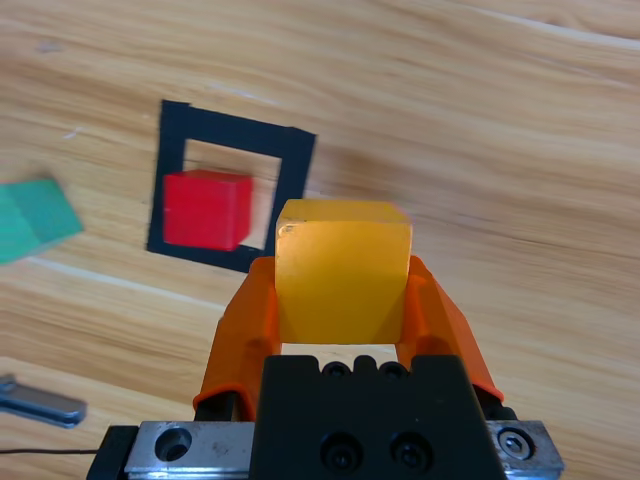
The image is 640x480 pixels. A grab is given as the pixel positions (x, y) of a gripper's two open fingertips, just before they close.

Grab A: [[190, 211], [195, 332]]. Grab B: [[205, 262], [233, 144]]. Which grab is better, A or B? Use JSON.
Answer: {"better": "B", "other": "finger_hits_object"}

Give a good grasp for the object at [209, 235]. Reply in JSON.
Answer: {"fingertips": [[209, 263], [227, 143]]}

